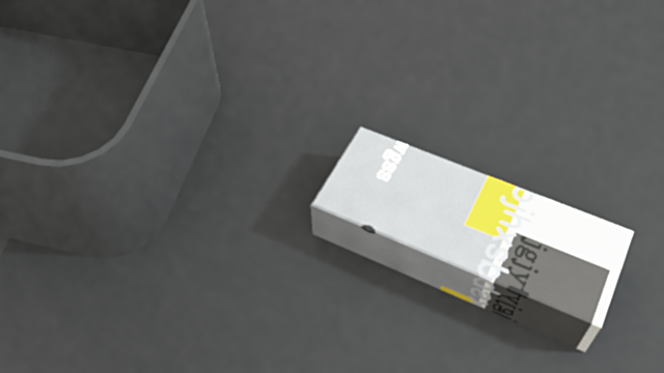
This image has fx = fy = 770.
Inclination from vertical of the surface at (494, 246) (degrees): 90°
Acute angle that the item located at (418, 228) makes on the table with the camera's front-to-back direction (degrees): 62°
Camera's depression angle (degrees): 55°
